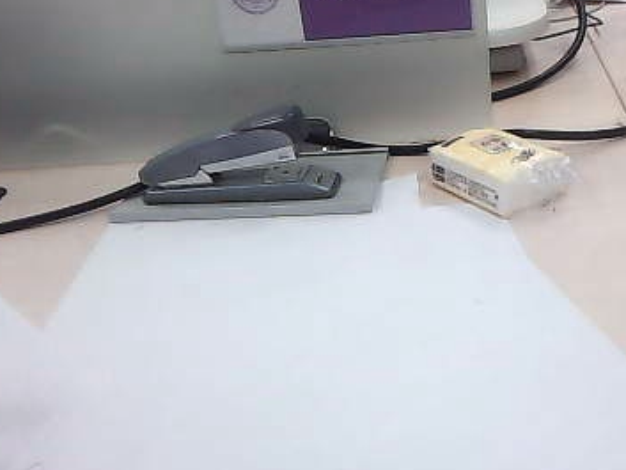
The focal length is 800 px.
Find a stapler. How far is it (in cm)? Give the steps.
Position in the image: (242, 164)
Opposite edges: (237, 123), (241, 201)
Size in the image = √((241 − 237)² + (201 − 123)²) = 78 px
Actual size ≈ 5.2 cm
Distance from the camera = focal length × actual size ÷ size in the image = 800 × 5.2 ÷ 78 = 53.3 cm
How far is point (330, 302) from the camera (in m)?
0.431
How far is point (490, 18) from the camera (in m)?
0.693
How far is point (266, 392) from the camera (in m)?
0.370
